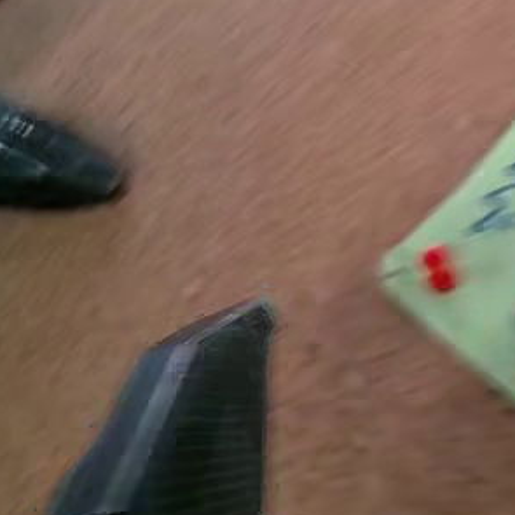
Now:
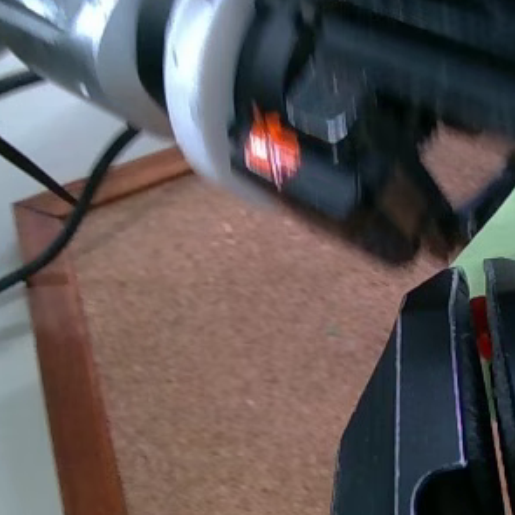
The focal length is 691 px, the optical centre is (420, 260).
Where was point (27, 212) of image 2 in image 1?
out of view
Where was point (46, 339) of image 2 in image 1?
out of view
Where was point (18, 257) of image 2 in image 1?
out of view
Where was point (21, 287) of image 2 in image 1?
out of view
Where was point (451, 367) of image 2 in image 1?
on the gripper
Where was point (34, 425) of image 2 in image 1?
out of view
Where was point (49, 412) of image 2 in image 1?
out of view
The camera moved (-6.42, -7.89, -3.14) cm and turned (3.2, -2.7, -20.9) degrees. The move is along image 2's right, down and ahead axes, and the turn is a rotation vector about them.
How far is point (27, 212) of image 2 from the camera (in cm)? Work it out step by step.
In image 1: out of view, so can't triangulate
Depth: about 30.0 cm
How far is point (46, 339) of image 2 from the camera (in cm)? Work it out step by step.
In image 1: out of view, so can't triangulate
Depth: about 26.3 cm
